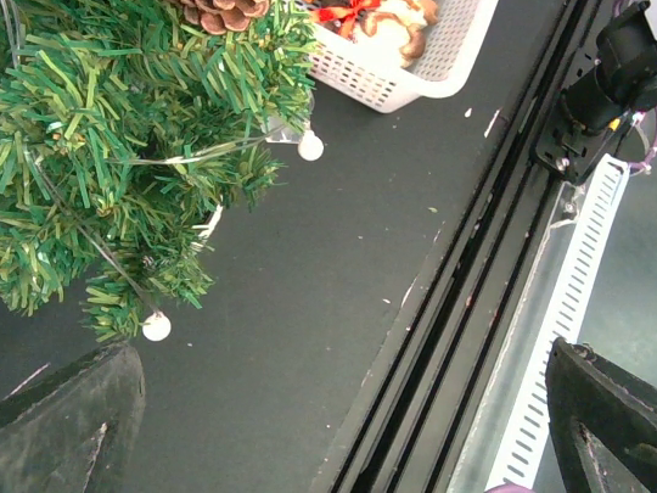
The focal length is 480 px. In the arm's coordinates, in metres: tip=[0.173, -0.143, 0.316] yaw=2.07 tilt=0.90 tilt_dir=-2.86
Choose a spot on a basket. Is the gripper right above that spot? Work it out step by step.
Basket: at (465, 43)
Where the gripper would land: (246, 405)
Gap right in the picture ≈ 0.162 m
Gap up in the picture ≈ 0.303 m
Picture right, in the arm's axes = (cos(yaw), sin(yaw)) = (cos(2.07), sin(2.07)) = (-0.479, 0.878)
Picture up, in the arm's axes = (-sin(yaw), cos(yaw)) = (-0.878, -0.479)
Move = gap right × picture right + gap up × picture up = 0.162 × (-0.479, 0.878) + 0.303 × (-0.878, -0.479) = (-0.344, -0.003) m
New position = tip + move = (0.173, -0.143) + (-0.344, -0.003) = (-0.171, -0.146) m
Length of the move = √((-0.344)² + (-0.003)²) = 0.344 m
Lined up (within 0.02 m)? 0.344 ≥ 0.02, so no
